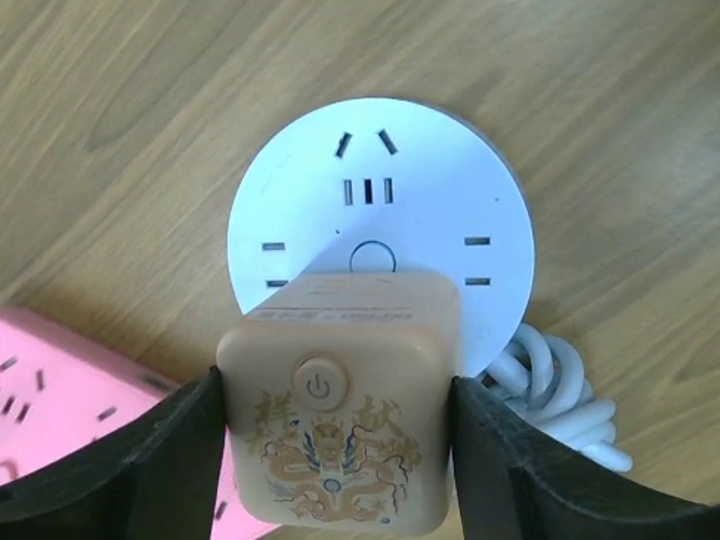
Query: If the picture were mirrored top-to-bottom, would the power button near (321, 383) then sit nearer the bottom edge than the round white plastic socket disc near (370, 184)?
Result: no
Query: If you spun the picture half a turn, which of the round white plastic socket disc or the power button near (321, 383) would sit lower in the frame?
Result: the round white plastic socket disc
